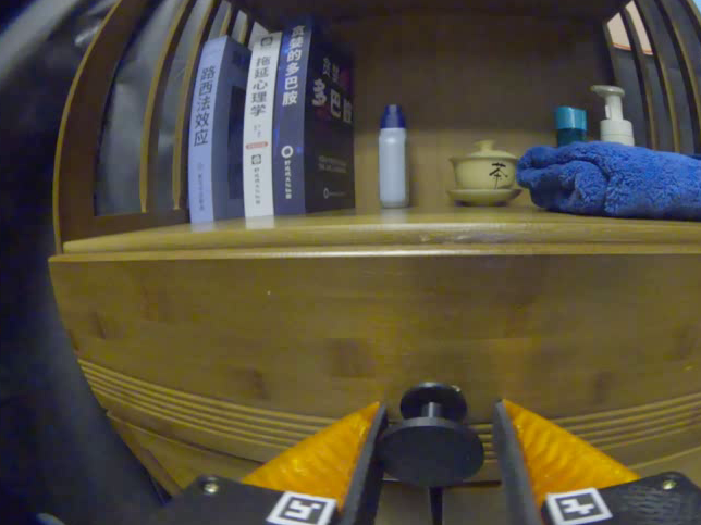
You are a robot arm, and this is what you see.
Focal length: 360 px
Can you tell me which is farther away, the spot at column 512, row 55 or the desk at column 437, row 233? the spot at column 512, row 55
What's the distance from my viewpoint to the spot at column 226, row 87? about 0.331 metres
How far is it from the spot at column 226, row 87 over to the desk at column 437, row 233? about 0.337 metres
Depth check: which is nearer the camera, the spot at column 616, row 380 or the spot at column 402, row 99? the spot at column 616, row 380
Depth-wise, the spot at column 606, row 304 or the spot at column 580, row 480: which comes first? the spot at column 580, row 480
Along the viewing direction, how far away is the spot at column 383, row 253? about 0.135 metres
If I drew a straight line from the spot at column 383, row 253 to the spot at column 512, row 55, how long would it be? about 0.491 metres
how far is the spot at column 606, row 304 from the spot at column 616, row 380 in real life about 0.045 metres
